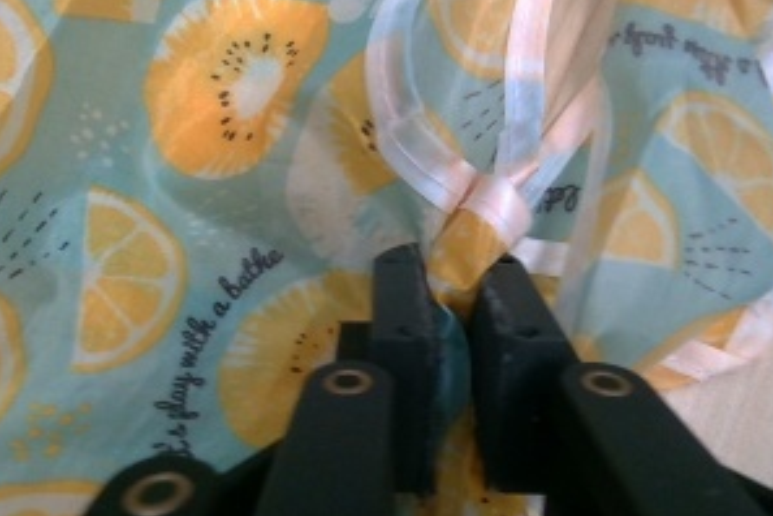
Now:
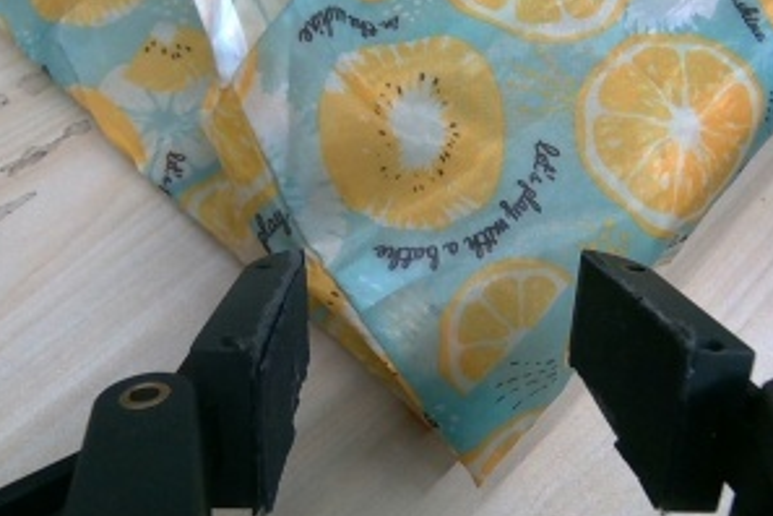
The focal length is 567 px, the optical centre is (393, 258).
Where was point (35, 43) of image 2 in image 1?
out of view
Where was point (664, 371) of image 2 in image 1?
on the gripper
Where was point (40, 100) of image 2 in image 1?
out of view
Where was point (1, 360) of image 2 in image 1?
out of view
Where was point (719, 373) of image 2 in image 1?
on the gripper
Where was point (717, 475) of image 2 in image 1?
on the gripper
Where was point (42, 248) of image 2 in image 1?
out of view
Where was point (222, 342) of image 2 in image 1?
on the gripper
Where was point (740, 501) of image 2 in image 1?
on the gripper
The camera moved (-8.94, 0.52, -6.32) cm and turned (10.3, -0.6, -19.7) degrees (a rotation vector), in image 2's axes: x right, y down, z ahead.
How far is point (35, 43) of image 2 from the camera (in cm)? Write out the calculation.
Same point in image 1: out of view, so can't triangulate
Estimated depth ≈ 17.5 cm
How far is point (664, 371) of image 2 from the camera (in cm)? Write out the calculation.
Same point in image 1: it moves with the camera, so can't triangulate
Estimated depth ≈ 7.5 cm
